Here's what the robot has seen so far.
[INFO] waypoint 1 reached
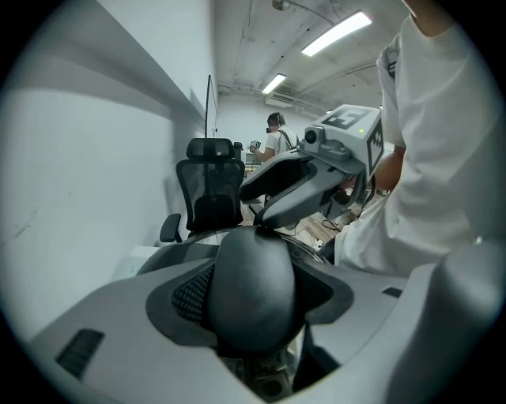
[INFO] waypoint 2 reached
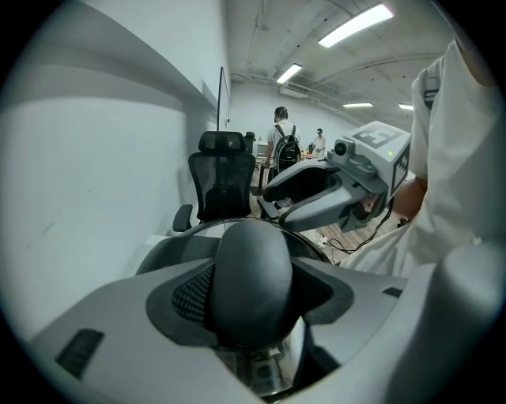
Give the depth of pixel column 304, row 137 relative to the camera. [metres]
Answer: 3.88m
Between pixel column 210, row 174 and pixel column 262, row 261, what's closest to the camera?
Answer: pixel column 262, row 261
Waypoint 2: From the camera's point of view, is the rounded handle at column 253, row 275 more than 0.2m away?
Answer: no
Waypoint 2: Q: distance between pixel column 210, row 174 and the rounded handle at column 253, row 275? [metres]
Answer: 0.90m
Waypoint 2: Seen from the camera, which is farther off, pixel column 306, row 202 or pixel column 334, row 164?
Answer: pixel column 334, row 164
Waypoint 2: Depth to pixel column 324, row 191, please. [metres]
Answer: 0.11m
